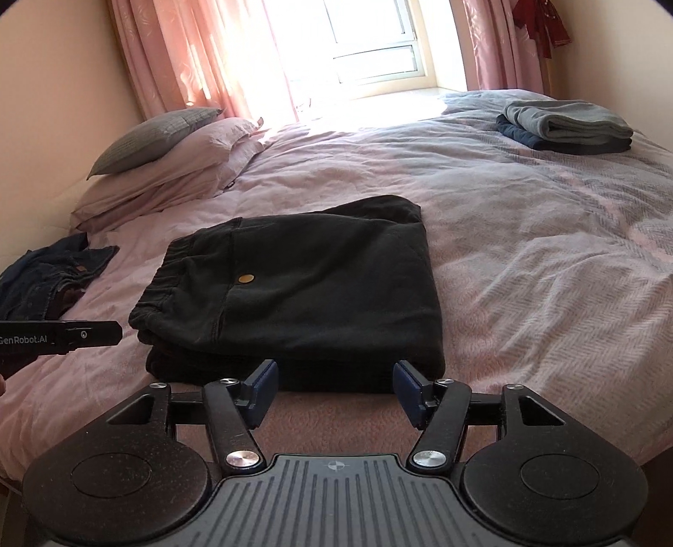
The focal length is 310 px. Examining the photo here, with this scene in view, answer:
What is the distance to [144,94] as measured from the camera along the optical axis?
1.665 m

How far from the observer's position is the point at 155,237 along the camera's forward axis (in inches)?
27.01

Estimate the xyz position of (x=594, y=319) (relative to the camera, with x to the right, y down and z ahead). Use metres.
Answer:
(0.215, 0.036, 0.196)

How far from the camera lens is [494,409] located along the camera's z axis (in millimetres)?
79

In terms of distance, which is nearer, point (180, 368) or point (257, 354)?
point (257, 354)

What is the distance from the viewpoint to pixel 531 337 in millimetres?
208

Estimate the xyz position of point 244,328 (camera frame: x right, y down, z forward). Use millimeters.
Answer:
(-70, 41, 230)

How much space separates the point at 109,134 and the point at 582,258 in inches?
89.52

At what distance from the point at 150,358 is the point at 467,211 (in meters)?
0.403

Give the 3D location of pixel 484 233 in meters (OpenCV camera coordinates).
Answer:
(0.174, -0.048, 0.342)

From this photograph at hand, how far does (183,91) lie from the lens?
5.464 ft

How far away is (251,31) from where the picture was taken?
1499 millimetres

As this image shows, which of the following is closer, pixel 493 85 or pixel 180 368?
pixel 180 368

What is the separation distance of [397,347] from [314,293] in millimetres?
88

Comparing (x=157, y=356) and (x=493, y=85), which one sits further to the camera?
(x=493, y=85)

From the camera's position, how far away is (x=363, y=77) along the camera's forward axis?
2.494m

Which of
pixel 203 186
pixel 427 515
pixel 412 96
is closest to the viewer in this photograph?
pixel 427 515

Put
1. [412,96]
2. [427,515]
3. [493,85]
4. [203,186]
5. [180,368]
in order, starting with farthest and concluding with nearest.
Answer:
1. [412,96]
2. [493,85]
3. [203,186]
4. [180,368]
5. [427,515]

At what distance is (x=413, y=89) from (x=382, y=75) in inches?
12.37

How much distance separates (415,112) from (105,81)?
6.485ft

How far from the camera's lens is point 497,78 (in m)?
1.605

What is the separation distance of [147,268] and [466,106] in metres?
1.151

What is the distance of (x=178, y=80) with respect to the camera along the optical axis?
5.305 feet
